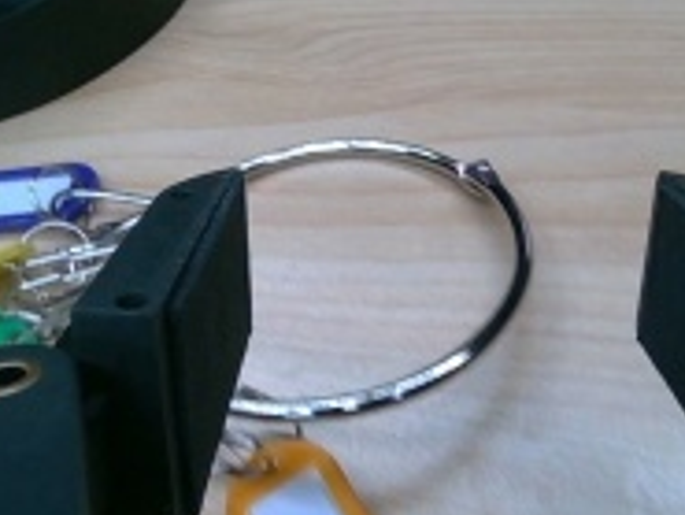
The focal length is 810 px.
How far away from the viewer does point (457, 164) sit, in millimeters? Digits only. 188
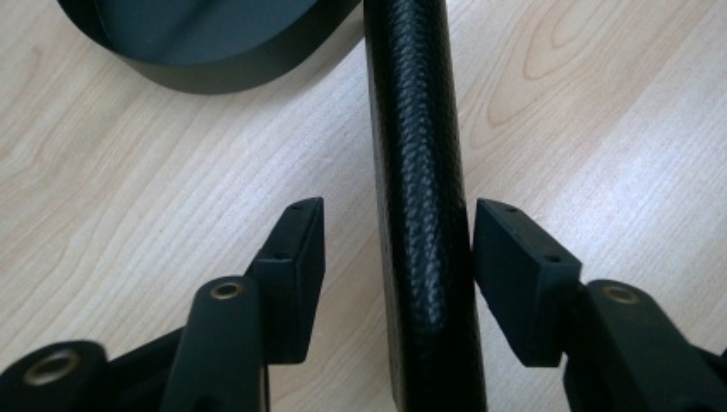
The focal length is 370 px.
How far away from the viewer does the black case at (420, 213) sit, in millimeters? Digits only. 96
